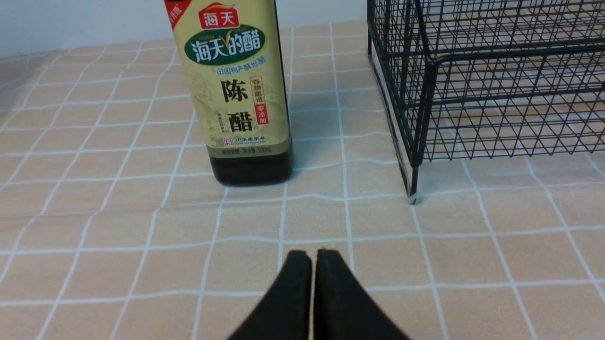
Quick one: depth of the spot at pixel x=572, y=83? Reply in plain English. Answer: Measured from the camera, the spot at pixel x=572, y=83 is 42.6 centimeters away.
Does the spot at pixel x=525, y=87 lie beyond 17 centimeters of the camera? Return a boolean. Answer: true
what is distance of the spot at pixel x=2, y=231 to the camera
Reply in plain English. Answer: The range from the camera to the spot at pixel x=2, y=231 is 32.6 centimeters.
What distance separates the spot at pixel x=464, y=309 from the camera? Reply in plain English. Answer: Judging by eye, the spot at pixel x=464, y=309 is 25.2 centimeters from the camera.
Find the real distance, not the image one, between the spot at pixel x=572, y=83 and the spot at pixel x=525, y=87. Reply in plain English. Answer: The actual distance between the spot at pixel x=572, y=83 and the spot at pixel x=525, y=87 is close to 7.6 centimeters.
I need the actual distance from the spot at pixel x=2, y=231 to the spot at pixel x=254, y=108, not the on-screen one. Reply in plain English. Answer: From the spot at pixel x=2, y=231 to the spot at pixel x=254, y=108 it is 21.7 centimeters.
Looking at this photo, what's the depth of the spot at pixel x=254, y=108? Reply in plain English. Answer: The camera sees the spot at pixel x=254, y=108 at a depth of 29.7 centimeters.
